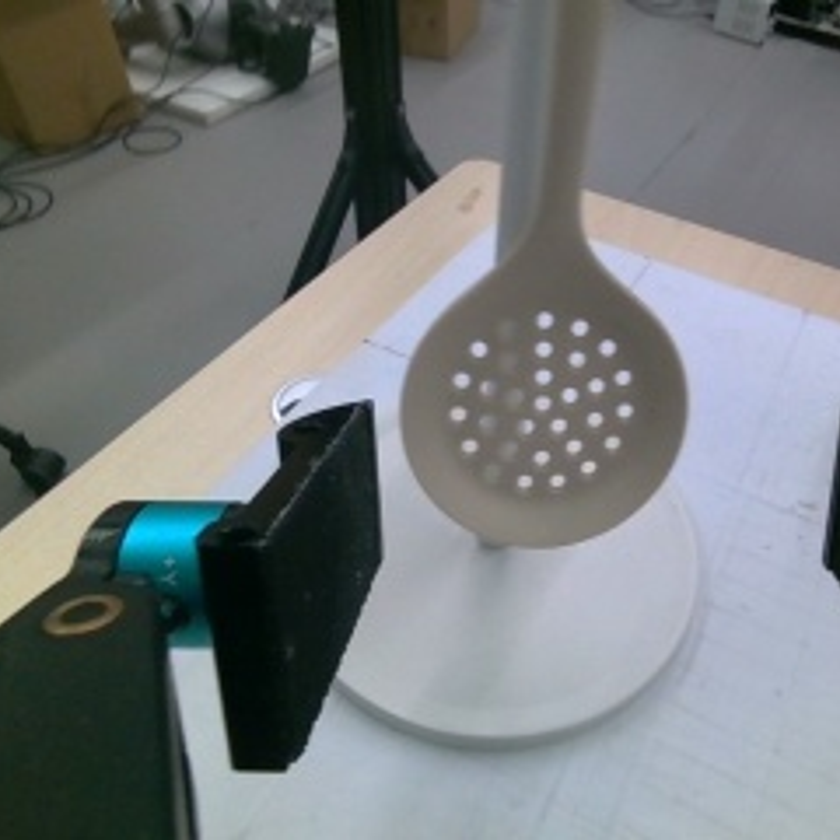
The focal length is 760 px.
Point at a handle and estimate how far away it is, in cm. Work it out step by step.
Pixel: (561, 40)
Edge pixels: (509, 124), (585, 133)
Size in the image = √((585 − 509)² + (133 − 124)²) = 77 px
Real size ≈ 2.3 cm
Distance = focal length × real size / size in the image = 760 × 2.3 / 77 = 22.7 cm
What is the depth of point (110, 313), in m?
1.466
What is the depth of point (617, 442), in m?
0.279
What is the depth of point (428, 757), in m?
0.316
